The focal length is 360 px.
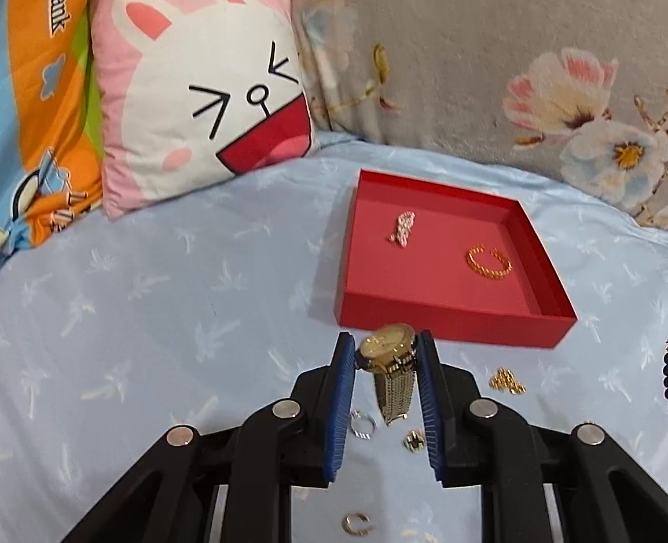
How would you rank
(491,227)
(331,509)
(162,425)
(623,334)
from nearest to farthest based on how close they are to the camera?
1. (331,509)
2. (162,425)
3. (623,334)
4. (491,227)

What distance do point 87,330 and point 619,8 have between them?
786 millimetres

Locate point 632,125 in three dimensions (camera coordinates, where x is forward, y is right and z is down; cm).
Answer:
(40.9, 50.1, -24.5)

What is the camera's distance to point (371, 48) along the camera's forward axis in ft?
1.67

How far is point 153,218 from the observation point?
0.42 meters

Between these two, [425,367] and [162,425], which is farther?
[162,425]

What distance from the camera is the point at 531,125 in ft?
1.66

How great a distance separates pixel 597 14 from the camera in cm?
31.1

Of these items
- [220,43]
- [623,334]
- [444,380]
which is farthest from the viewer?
[220,43]

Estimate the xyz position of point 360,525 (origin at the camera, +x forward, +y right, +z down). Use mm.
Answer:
(200, 12, 176)

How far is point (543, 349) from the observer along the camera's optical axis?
33.1cm

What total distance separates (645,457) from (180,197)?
0.65 metres

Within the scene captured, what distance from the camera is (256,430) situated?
72 millimetres

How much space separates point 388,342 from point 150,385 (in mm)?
234

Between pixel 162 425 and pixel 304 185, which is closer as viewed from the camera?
pixel 162 425

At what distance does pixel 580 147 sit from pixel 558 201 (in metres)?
0.11

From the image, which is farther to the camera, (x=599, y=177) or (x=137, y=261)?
(x=599, y=177)

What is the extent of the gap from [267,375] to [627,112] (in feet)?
2.13

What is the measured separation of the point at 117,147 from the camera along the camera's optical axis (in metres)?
0.39

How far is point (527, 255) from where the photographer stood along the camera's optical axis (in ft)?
1.39

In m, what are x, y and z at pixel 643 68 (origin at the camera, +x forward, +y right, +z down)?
(0.329, 0.474, -0.317)

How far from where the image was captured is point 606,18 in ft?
1.01

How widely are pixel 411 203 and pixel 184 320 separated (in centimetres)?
34.5
